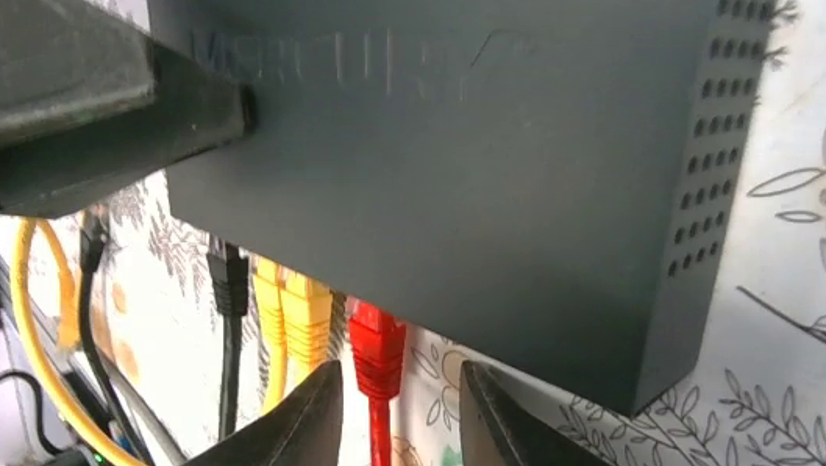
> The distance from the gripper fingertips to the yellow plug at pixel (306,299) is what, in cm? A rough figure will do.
4 centimetres
